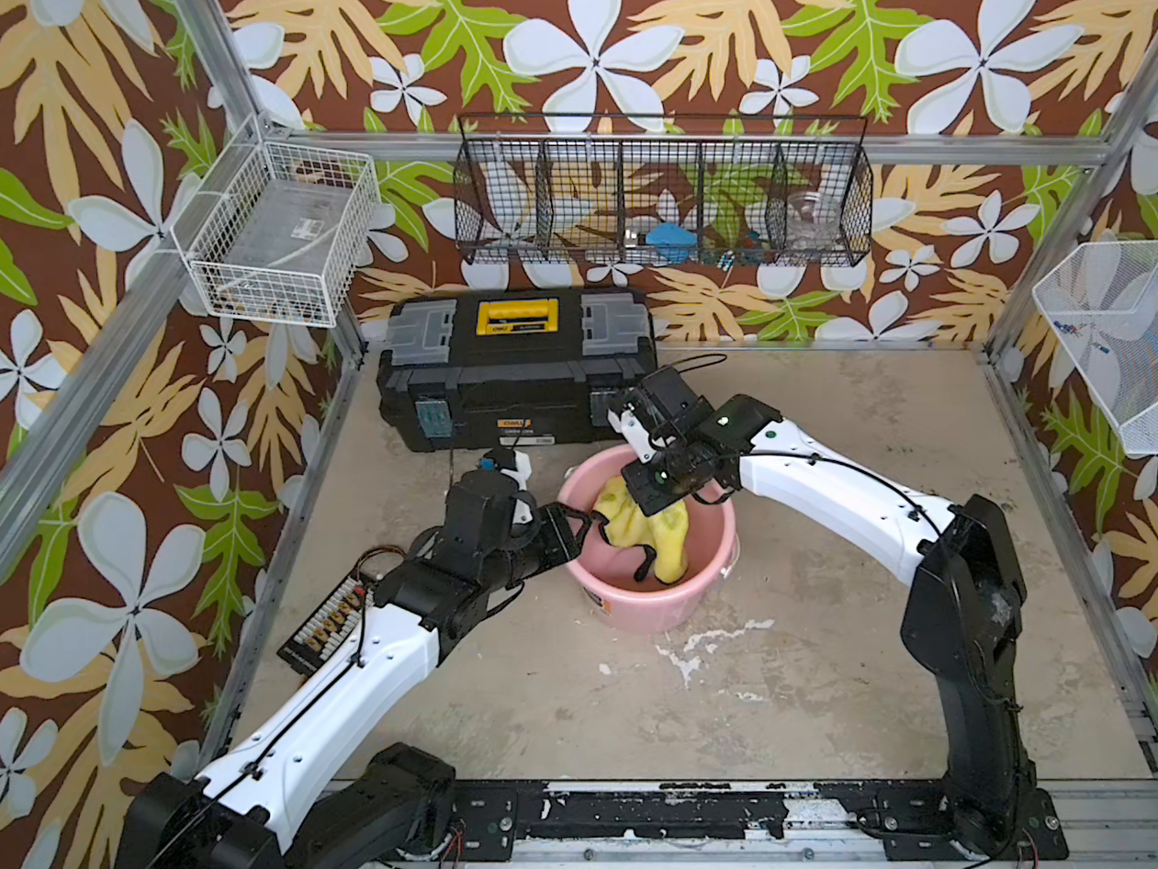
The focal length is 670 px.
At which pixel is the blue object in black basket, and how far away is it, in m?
(674, 241), 0.963 m
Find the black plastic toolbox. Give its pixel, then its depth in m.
(501, 365), 0.966 m
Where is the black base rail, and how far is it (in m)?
(471, 821), 0.752 m
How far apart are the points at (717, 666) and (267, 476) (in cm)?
71.0
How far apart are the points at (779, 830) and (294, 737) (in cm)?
55.2
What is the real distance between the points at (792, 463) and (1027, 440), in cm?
77.9
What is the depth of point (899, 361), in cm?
123.1
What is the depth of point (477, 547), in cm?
62.5
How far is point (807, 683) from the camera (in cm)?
85.9
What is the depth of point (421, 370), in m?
0.959
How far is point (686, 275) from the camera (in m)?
1.153
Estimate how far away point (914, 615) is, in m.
0.525
